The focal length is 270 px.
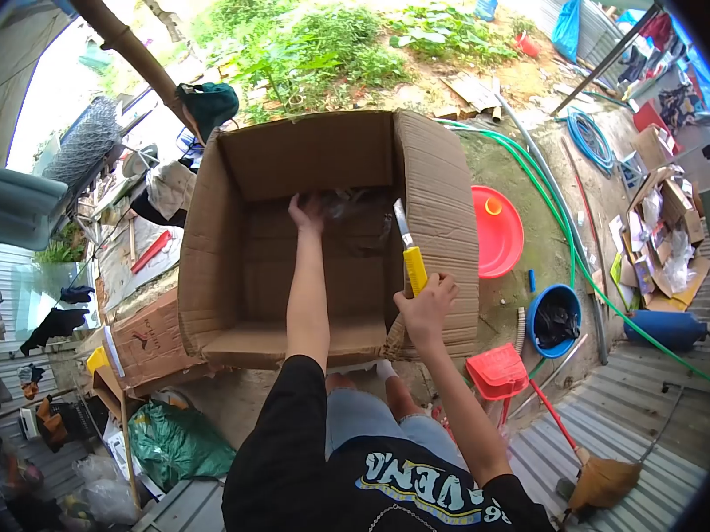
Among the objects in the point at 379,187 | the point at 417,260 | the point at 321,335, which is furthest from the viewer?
the point at 379,187

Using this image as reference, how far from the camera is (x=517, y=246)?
125.5cm

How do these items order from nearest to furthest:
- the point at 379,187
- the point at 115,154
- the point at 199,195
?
the point at 199,195
the point at 379,187
the point at 115,154

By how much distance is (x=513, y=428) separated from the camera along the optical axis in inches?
47.01

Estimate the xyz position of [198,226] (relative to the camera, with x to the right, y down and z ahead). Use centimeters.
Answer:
(-35.2, -9.1, 54.1)

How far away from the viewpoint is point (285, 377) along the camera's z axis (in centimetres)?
29.2

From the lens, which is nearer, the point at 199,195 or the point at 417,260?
the point at 417,260

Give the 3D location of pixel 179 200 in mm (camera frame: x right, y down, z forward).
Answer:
(-650, -249, 841)

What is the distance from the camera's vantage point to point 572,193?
136.4 centimetres

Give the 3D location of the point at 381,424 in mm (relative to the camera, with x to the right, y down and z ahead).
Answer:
(68, 375, 566)

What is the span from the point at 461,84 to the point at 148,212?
2.48 metres

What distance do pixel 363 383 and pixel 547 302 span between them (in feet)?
3.62

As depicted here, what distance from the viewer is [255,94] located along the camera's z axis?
71.71 inches

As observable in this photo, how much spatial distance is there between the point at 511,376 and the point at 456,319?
0.86 meters

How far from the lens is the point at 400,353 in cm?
46.4

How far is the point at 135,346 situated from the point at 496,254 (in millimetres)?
1926

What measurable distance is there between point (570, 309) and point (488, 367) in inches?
23.74

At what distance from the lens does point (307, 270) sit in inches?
18.85

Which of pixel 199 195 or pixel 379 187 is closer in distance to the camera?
pixel 199 195

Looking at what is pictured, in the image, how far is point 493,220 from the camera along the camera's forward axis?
4.250 ft

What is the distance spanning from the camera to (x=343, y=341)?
1.679 feet

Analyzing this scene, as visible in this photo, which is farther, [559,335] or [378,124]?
[559,335]

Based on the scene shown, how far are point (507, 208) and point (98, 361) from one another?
8.902 feet
